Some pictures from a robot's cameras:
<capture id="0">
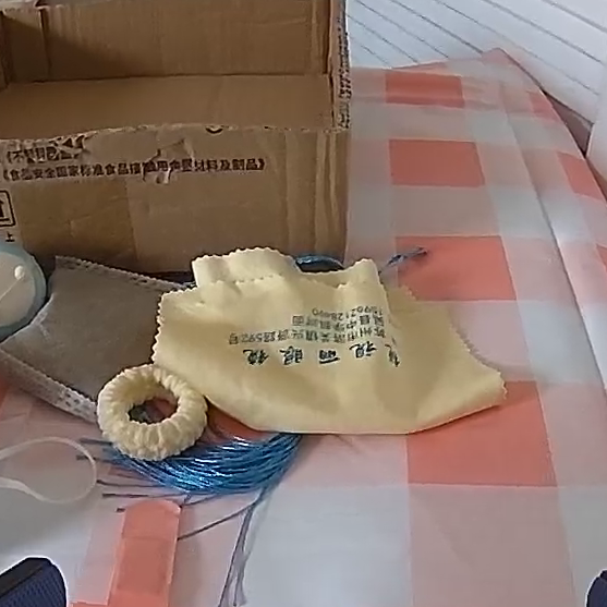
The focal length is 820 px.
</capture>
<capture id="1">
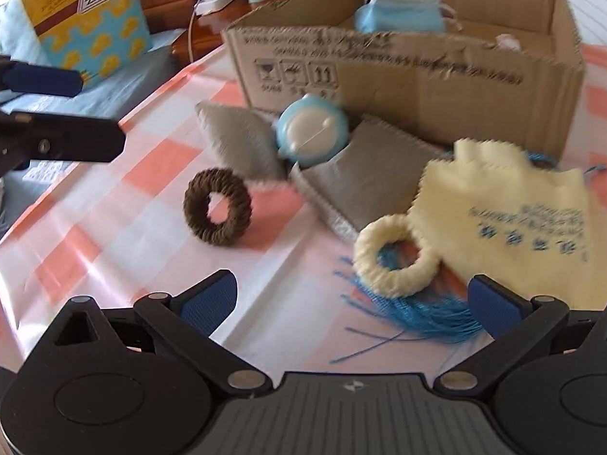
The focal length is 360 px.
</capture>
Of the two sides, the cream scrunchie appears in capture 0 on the left.
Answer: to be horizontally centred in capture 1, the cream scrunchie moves left.
